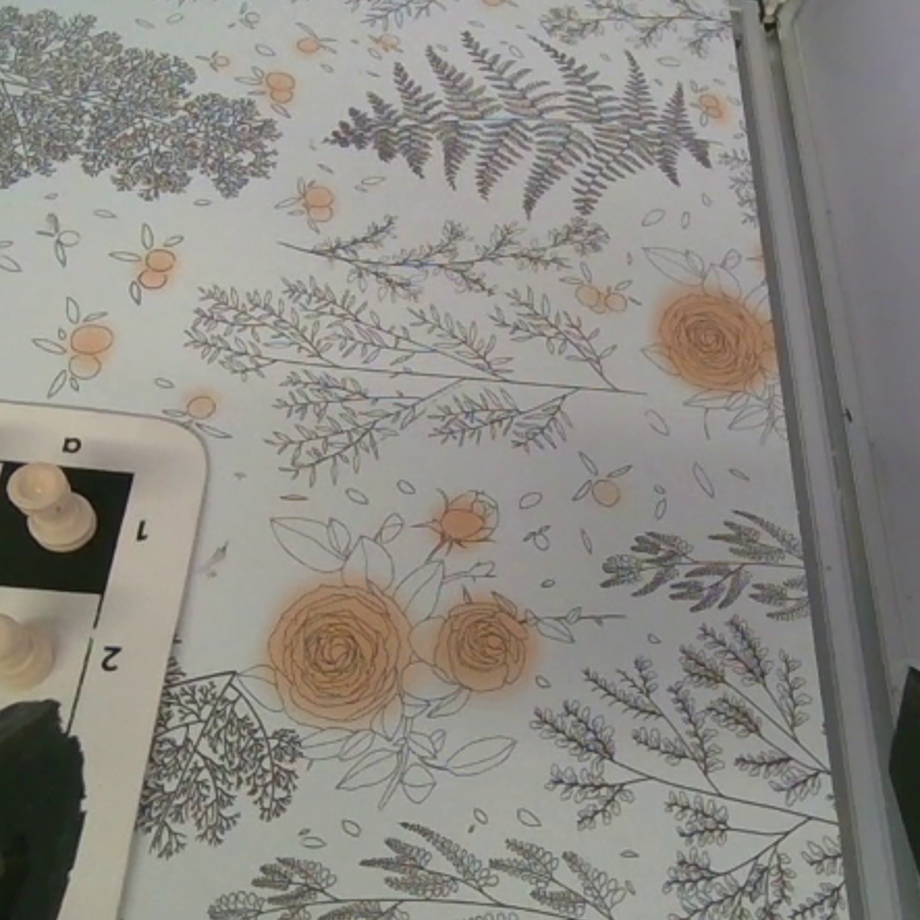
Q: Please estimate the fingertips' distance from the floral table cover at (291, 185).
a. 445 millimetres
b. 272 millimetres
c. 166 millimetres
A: b.
